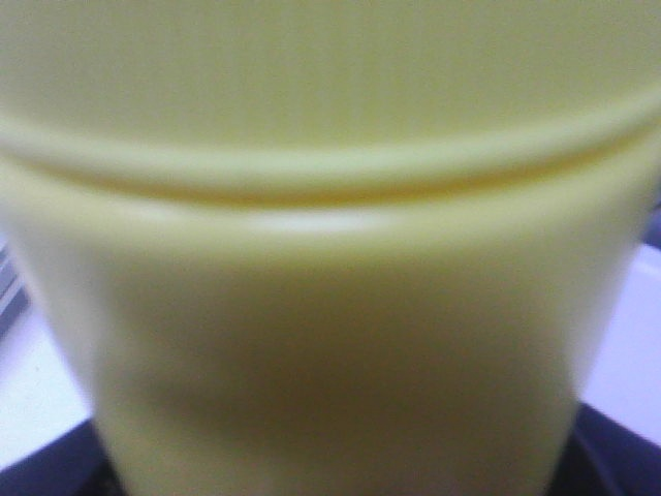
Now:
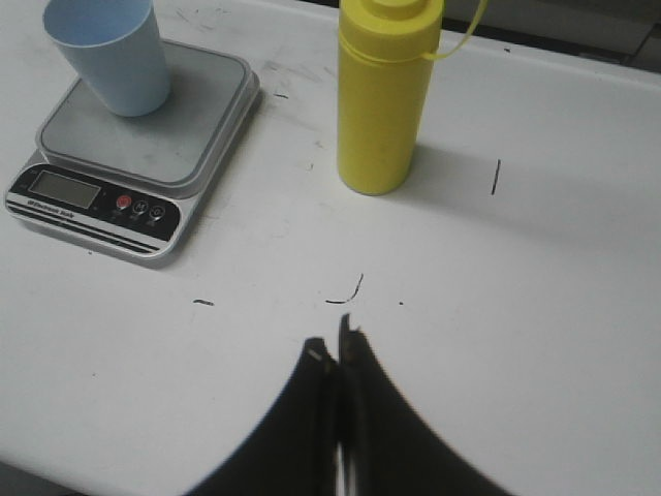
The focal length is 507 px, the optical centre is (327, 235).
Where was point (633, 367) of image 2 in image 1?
out of view
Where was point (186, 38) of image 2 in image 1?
out of view
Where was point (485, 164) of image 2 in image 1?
hidden
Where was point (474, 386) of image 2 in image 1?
out of view
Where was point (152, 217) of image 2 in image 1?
out of view
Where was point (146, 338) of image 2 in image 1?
out of view
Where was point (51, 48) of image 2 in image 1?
out of view
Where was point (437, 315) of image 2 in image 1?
out of view
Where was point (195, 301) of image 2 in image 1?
out of view
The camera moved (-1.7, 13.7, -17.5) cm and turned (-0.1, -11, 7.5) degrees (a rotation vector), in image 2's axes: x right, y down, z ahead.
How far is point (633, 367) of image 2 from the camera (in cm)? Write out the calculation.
Match in image 1: out of view, so can't triangulate
Estimated depth ≈ 35.7 cm
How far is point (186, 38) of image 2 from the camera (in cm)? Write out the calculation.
Match in image 1: out of view, so can't triangulate
Estimated depth ≈ 51.6 cm
